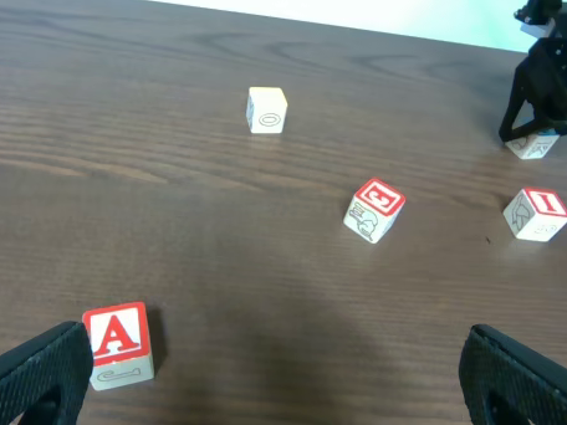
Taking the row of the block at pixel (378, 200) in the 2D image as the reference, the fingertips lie below it.
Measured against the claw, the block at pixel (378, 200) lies right.
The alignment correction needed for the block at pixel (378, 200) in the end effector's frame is 76 millimeters to the right and 54 millimeters down.
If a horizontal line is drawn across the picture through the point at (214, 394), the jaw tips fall above it.
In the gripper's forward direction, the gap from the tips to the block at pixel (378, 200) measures 190 millimeters.
